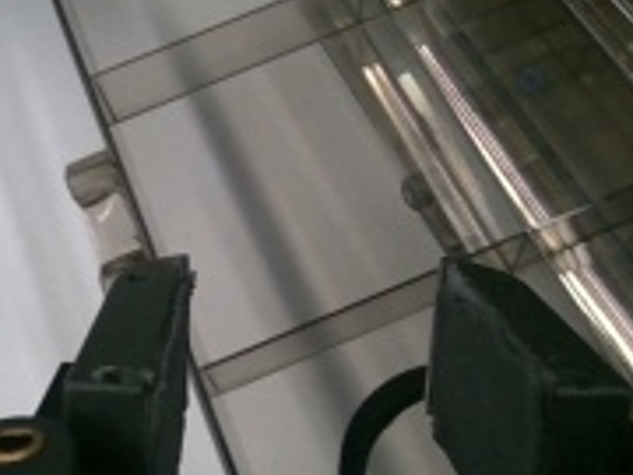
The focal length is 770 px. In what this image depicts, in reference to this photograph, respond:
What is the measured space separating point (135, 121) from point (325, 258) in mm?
85

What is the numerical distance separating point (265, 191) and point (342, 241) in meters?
0.031

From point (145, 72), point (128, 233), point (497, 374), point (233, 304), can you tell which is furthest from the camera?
point (233, 304)

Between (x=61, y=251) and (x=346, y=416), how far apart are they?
10.4 cm

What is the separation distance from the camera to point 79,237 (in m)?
0.243

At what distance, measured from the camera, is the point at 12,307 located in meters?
0.231

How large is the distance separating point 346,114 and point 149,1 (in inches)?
3.59

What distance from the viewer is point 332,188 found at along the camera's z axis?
0.825 ft

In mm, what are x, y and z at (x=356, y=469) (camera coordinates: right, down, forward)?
(11, 64, 210)

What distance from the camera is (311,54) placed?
27.7 cm

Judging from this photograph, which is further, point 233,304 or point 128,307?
point 233,304

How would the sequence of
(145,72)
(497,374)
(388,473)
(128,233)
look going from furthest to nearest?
(388,473), (145,72), (128,233), (497,374)

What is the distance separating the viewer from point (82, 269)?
23.7 centimetres

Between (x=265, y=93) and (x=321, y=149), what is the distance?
0.031m

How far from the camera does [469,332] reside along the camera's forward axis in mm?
90

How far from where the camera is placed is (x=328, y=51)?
0.896ft

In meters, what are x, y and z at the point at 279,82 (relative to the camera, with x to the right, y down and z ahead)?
(-0.014, -0.055, 0.272)

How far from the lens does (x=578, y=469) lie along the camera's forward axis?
0.073 meters

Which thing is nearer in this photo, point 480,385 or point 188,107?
point 480,385

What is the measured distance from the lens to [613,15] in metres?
0.147

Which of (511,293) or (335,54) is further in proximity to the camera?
(335,54)

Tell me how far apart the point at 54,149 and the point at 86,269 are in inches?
1.93

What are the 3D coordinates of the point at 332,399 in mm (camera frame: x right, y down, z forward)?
(4, 46, 219)
